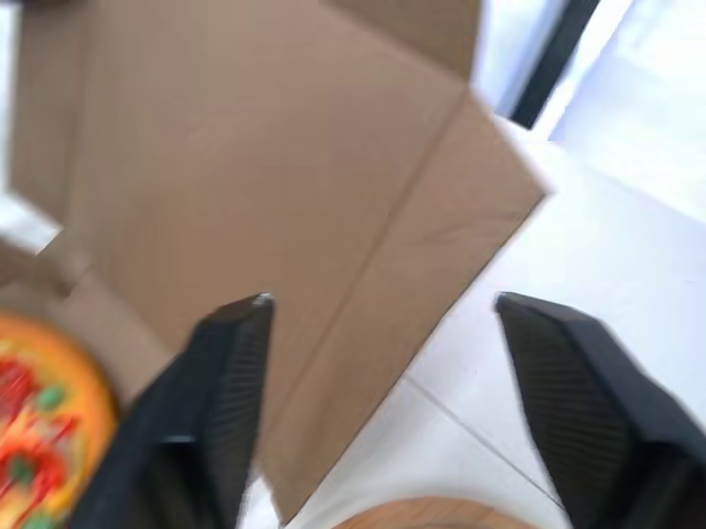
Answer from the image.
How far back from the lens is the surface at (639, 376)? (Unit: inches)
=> 2.6 inches
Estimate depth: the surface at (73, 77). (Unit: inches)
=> 8.2 inches
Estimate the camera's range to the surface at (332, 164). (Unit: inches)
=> 6.0 inches
